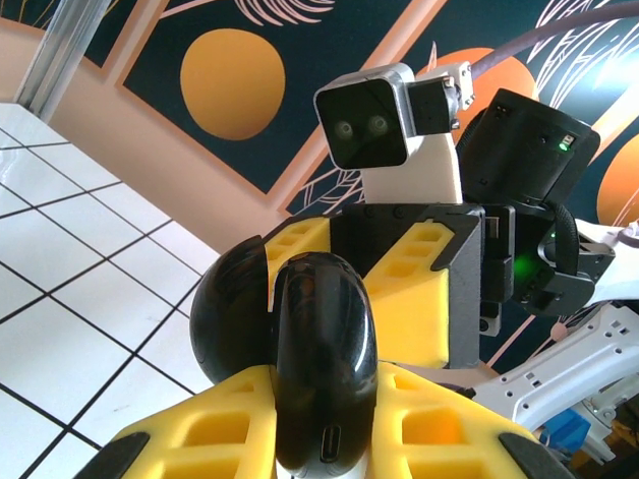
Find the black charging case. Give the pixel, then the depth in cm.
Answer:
(325, 371), 7.0 cm

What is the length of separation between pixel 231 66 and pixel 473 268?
62.7 centimetres

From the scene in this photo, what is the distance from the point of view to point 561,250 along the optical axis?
0.259 m

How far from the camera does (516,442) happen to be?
0.061 meters

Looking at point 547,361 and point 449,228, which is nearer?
point 449,228

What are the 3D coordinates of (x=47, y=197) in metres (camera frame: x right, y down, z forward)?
(-0.338, -0.052, 0.493)

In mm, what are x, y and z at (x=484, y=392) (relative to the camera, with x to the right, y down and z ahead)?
(180, 166, 436)

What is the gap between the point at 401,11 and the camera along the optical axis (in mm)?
618

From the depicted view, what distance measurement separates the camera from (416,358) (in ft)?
0.424

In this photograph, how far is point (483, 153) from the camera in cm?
23.2

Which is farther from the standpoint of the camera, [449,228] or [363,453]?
[449,228]

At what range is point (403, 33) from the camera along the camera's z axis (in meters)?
0.626

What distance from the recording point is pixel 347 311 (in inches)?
3.03

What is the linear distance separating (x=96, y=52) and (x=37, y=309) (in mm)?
501

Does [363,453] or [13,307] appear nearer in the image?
[363,453]

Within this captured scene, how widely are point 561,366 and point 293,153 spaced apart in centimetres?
49.4

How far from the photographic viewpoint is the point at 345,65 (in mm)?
647

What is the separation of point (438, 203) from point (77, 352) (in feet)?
1.113
